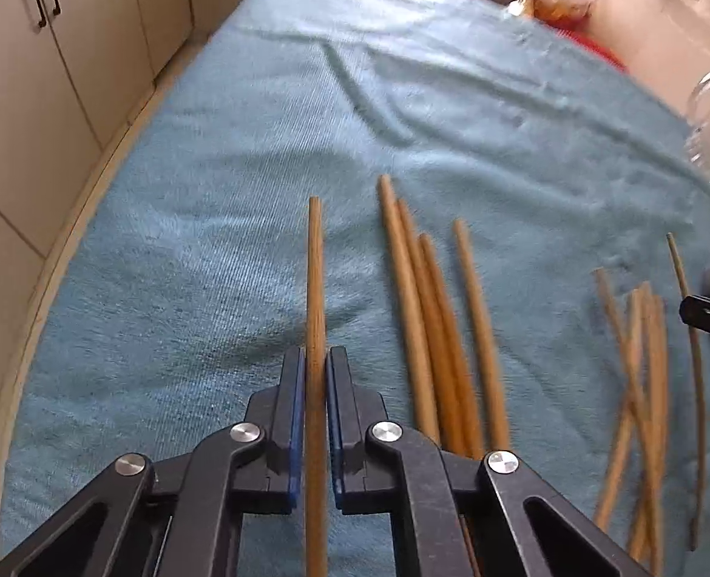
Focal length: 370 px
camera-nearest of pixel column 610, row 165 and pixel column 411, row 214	Pixel column 411, row 214.
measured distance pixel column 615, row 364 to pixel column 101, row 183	127.3 cm.
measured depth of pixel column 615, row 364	17.8 cm.
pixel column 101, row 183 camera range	94.3 cm.
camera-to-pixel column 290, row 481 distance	7.1 cm.
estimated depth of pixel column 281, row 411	9.0 cm.
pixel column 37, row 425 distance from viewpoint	10.7 cm.
